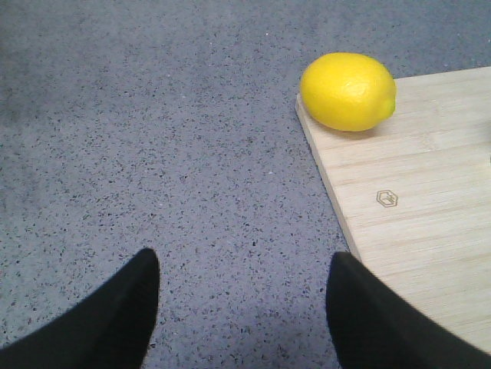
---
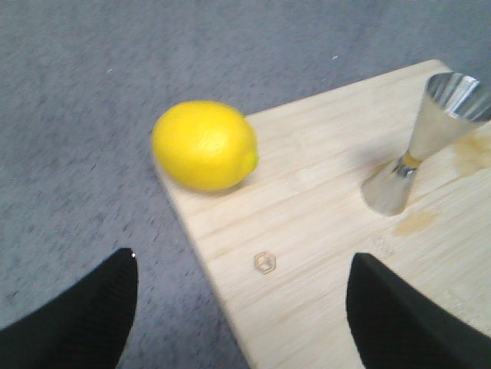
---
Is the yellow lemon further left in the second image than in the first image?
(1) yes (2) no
1

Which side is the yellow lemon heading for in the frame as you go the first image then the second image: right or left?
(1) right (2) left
2

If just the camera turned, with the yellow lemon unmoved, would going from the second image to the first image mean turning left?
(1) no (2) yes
2

